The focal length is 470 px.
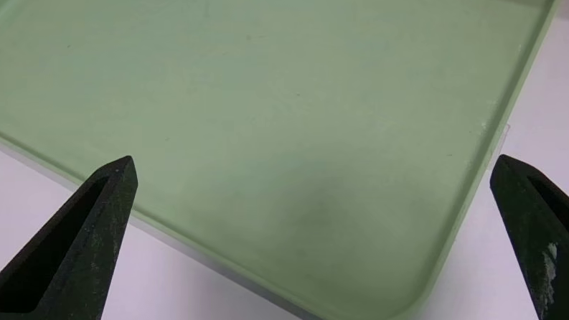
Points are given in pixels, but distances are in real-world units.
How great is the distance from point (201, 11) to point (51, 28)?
119 millimetres

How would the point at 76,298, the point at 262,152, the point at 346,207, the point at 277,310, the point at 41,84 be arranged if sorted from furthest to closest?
the point at 41,84, the point at 262,152, the point at 346,207, the point at 277,310, the point at 76,298

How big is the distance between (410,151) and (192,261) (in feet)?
0.431

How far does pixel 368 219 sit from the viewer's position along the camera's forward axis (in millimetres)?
239

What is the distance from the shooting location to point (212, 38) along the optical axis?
320 millimetres

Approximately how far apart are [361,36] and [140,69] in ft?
0.486

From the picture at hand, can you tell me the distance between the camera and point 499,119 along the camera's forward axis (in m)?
0.254

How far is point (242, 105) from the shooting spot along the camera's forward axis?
11.32 inches

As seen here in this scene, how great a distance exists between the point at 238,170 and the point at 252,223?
0.034 m

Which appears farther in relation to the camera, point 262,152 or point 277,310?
point 262,152

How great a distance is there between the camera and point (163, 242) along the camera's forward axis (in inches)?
9.91

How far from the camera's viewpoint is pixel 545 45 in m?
0.278

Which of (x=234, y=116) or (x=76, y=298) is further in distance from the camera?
(x=234, y=116)

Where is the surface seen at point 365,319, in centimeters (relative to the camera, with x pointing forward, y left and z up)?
(21.4, -3.8, -7.5)

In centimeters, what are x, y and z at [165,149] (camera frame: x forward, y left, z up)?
(28.0, 7.2, 0.6)

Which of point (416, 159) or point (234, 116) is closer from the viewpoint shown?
point (416, 159)

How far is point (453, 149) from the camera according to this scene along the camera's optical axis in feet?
0.825

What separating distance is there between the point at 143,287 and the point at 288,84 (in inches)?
5.75

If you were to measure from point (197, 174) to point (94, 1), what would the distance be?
0.186m

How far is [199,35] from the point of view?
0.323 metres

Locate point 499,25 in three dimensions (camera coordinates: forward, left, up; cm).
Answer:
(28.8, -12.9, 8.1)

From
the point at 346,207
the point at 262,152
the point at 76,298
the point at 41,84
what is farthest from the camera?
the point at 41,84

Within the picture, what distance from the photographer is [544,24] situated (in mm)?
278
